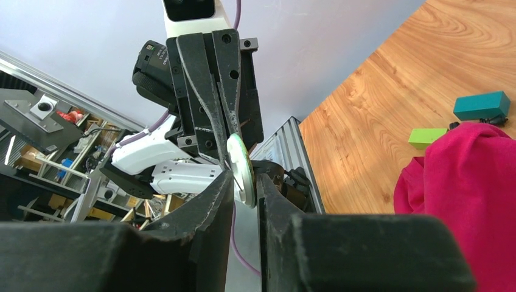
side shift to align with the green block @ 423,136 ... 10.0 inches right.
the teal block @ 486,106 left/right from fingers ... 11.8 inches right.
measured fingertip distance to the garment @ 456,185 ... 7.3 inches.
